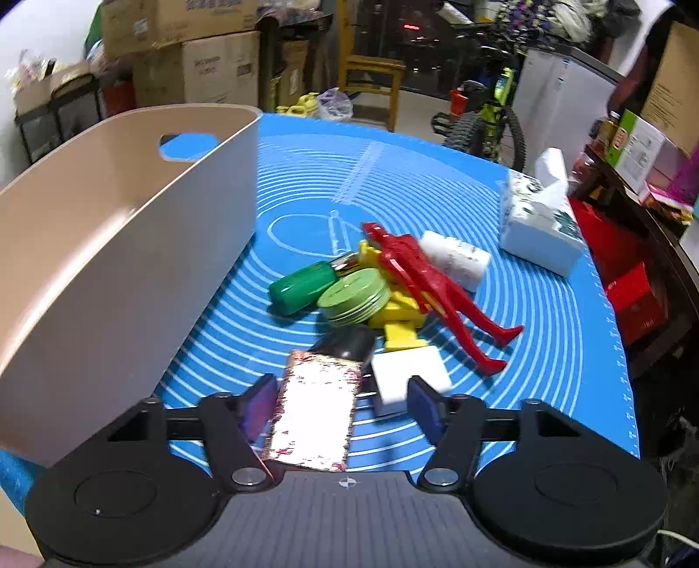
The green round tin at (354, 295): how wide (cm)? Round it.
5 cm.

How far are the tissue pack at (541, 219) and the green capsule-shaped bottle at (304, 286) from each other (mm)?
257 mm.

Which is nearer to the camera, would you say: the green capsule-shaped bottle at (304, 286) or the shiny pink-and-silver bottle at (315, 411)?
The shiny pink-and-silver bottle.

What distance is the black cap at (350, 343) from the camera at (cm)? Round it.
20 cm.

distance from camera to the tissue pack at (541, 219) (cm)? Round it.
29 cm.

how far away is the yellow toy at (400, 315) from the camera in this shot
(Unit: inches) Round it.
9 in.

